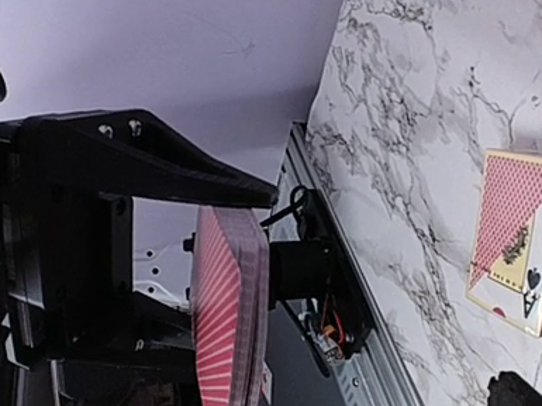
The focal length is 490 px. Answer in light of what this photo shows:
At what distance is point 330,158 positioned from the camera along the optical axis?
0.531 metres

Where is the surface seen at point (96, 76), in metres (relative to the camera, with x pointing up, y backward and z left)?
(0.148, -0.549, 0.213)

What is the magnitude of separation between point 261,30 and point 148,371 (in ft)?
1.543

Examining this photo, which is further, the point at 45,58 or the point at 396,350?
the point at 45,58

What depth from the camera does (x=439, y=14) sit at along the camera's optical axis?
324mm

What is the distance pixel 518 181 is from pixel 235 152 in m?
0.483

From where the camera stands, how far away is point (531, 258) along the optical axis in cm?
22.0

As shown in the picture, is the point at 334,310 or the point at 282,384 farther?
the point at 282,384

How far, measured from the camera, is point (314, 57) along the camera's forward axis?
59.6 cm

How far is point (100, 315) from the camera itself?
0.627ft

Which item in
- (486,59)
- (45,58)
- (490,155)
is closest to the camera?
(490,155)

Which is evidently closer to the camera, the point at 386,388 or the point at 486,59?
the point at 486,59

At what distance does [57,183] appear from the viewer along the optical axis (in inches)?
6.23

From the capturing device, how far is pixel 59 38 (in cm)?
50.4

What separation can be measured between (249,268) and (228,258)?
0.011 m

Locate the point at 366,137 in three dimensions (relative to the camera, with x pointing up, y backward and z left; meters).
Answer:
(0.061, -0.445, -0.089)

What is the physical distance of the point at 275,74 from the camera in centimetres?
60.3

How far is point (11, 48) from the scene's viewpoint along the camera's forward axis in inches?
19.48

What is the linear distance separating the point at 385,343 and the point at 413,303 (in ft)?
0.201

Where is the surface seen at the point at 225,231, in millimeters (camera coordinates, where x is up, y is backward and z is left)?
(-8, -140, 13)

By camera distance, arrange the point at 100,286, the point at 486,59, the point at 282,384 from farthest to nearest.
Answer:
the point at 282,384 → the point at 486,59 → the point at 100,286

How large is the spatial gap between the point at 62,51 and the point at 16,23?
2.62 inches

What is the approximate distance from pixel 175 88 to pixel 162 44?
0.062 meters
